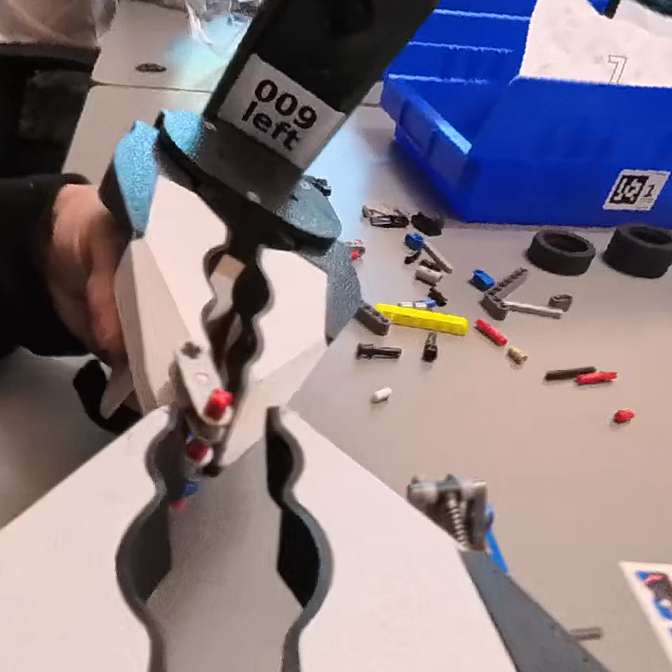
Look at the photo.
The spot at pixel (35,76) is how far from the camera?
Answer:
The distance between the lens and the spot at pixel (35,76) is 124.0 cm.
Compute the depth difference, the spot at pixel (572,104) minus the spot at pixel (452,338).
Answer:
Seen from the camera, the spot at pixel (572,104) lies further off than the spot at pixel (452,338) by about 11.3 cm.
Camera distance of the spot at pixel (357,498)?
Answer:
The camera's distance to the spot at pixel (357,498) comes out to 10.3 cm.
